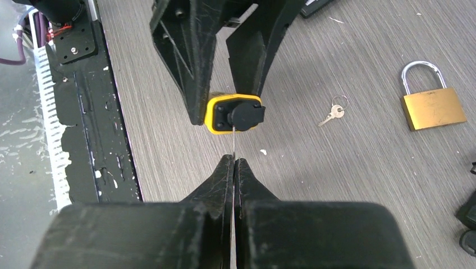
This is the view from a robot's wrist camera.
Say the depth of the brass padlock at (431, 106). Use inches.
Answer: 12.8 inches.
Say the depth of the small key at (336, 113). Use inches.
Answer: 13.9 inches.
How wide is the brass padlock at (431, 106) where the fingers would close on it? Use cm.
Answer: 6.5 centimetres.
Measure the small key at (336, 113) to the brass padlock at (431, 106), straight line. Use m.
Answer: 0.122 metres.
